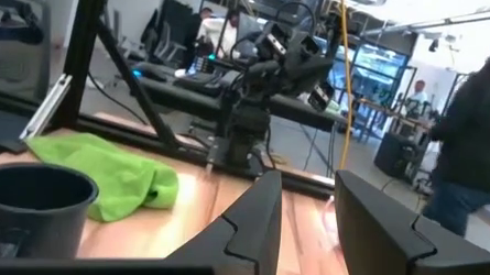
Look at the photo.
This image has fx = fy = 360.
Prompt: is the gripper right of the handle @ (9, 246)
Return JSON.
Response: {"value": true}

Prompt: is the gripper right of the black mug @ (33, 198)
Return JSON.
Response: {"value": true}

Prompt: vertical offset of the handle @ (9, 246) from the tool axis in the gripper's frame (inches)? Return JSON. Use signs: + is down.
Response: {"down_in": 5.1}

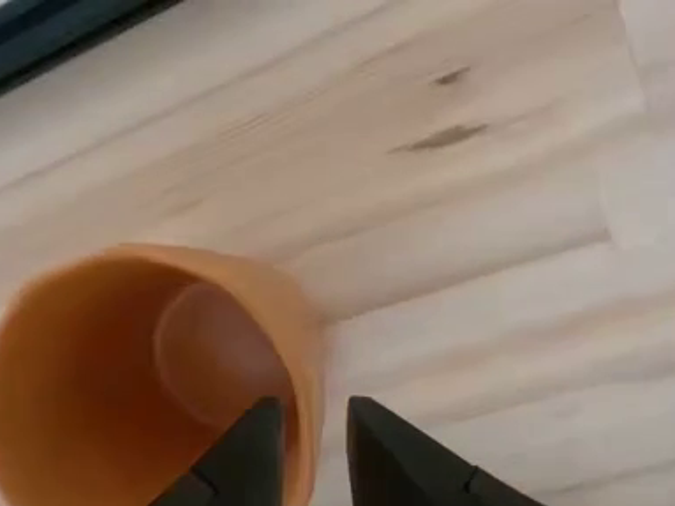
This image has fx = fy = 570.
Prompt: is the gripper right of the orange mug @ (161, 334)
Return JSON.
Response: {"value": true}

